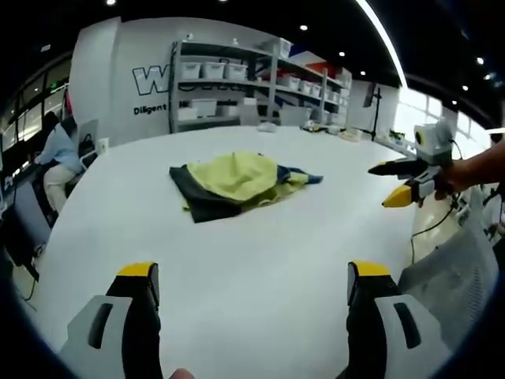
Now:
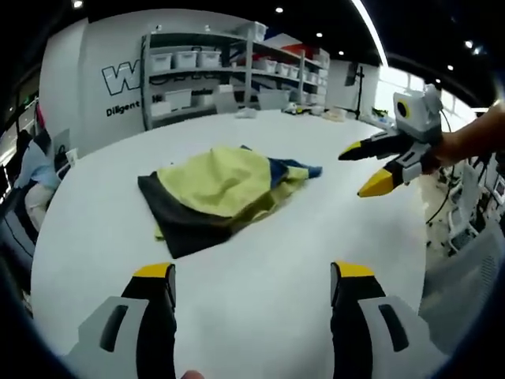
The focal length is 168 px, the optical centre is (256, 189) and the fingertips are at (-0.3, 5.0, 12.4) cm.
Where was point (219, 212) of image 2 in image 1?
[234, 197]
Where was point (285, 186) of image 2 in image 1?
[288, 186]
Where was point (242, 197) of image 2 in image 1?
[253, 189]
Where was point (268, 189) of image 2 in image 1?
[273, 185]
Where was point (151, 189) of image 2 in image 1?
[181, 176]
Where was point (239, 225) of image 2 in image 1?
[247, 207]
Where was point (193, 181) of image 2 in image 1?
[216, 175]
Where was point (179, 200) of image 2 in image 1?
[204, 186]
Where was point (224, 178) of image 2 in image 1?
[241, 175]
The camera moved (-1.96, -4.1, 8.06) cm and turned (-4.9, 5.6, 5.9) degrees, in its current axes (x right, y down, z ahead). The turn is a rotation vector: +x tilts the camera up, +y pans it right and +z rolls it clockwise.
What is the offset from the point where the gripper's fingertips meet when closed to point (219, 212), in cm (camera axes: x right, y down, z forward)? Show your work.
Same point in image 1: (234, 197)
Lens distortion: small
With the camera's turn undone = (234, 197) rotated by (4.9, -5.6, -5.9) degrees = (217, 186)
Disparity in y = 186 − 212 = -26 px
Pixels from centre = 186 − 189 = -3 px
Depth = (focal length × move down − pixels from centre × move ahead) ÷ disparity = (168 × (-4.1) − (-3) × 8.06) ÷ (-26) = (-688.8 − (-24.18)) ÷ (-26) = -664.62 ÷ (-26) = 25.6 cm
Right of the camera = (x − centre x) × depth ÷ focal length = (219 − 256) × 25.6 ÷ 168 = -5.6 cm
Down from the camera = (y − centre y) × depth ÷ focal length = (212 − 189) × 25.6 ÷ 168 = 3.5 cm
Offset = (right, down, depth) − fingertips = (-5.6, 3.5, 25.6) − (-0.3, 5.0, 12.4) = (-5.3, -1.5, 13.2) cm
Between the fingers? no
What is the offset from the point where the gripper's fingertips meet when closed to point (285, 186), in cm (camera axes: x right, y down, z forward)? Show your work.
Same point in image 1: (288, 186)
Lens distortion: small
With the camera's turn undone = (288, 186) rotated by (4.9, -5.6, -5.9) degrees = (270, 169)
Disparity in y = 169 − 186 = -17 px
Pixels from centre = 169 − 189 = -20 px
Depth = (focal length × move down − pixels from centre × move ahead) ÷ disparity = (168 × (-4.1) − (-20) × 8.06) ÷ (-17) = (-688.8 − (-161.2)) ÷ (-17) = -527.6 ÷ (-17) = 31.0 cm
Right of the camera ≈ 5.5 cm
Down from the camera ≈ -0.4 cm
Offset = (right, down, depth) − fingertips = (5.5, -0.4, 31.0) − (-0.3, 5.0, 12.4) = (5.8, -5.4, 18.6) cm
Between the fingers? no
